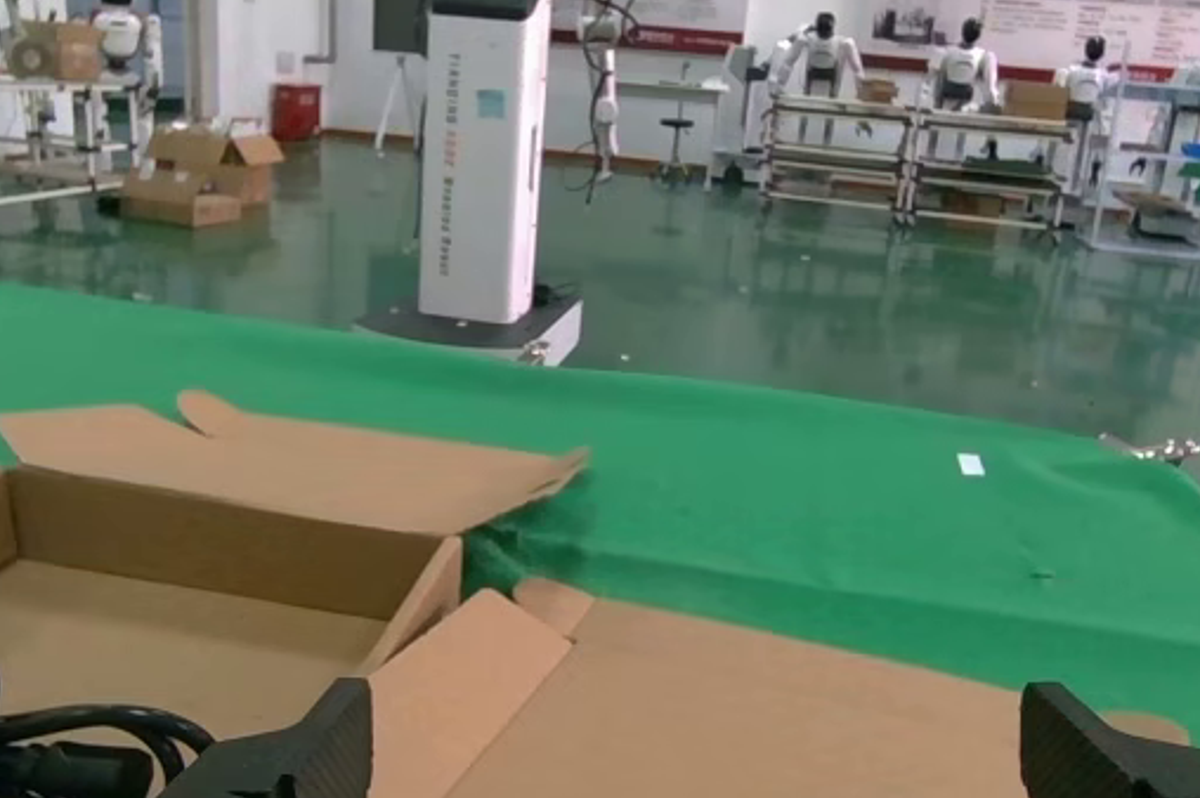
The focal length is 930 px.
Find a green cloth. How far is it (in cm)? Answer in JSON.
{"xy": [792, 513], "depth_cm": 60.9}
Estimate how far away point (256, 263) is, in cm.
406.8
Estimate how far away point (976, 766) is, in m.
0.386
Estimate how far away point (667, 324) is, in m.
3.665
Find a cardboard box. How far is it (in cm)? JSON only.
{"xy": [1028, 100], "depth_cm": 560.3}
